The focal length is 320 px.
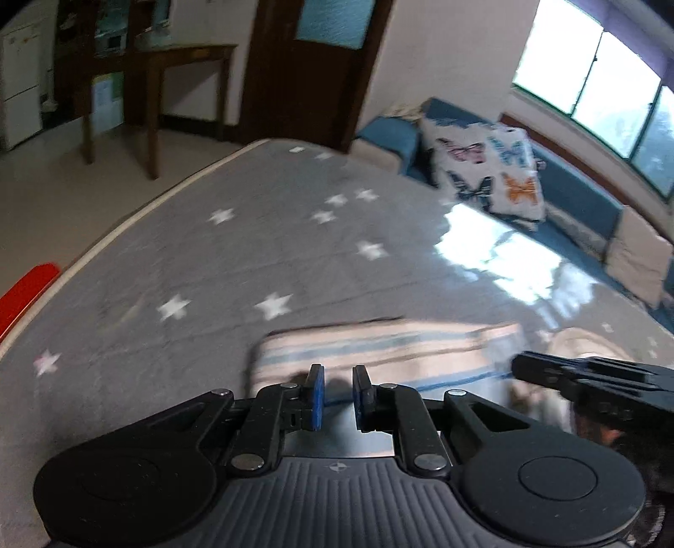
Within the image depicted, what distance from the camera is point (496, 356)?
21.4 cm

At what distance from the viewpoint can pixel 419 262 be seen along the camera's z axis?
0.31 m

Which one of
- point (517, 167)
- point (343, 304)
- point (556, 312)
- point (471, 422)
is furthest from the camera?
point (517, 167)

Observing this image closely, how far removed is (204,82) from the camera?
1.76 m

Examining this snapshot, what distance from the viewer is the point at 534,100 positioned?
162.1cm

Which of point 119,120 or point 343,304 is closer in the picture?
point 343,304

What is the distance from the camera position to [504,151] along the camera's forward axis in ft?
4.07

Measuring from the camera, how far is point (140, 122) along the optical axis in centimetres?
205.7

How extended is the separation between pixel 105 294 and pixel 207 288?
8.8cm

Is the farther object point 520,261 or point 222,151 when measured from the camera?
point 222,151

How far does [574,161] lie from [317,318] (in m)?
2.29

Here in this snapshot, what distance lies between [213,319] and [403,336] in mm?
131

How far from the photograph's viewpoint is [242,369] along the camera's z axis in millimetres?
187

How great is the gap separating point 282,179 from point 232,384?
0.28 m

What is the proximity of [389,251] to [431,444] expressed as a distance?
26.0 cm

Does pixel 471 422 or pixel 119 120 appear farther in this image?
pixel 119 120

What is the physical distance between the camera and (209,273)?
236mm

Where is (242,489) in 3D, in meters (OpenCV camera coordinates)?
(-0.020, 0.039, 0.053)

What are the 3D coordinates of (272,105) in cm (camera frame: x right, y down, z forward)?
(-48.2, -138.0, 193.3)

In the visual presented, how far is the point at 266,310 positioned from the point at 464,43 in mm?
1902

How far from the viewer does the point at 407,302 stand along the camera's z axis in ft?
0.87

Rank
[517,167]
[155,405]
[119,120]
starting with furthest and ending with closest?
[119,120]
[517,167]
[155,405]

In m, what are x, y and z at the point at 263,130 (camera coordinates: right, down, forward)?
(-0.571, -1.251, 2.078)
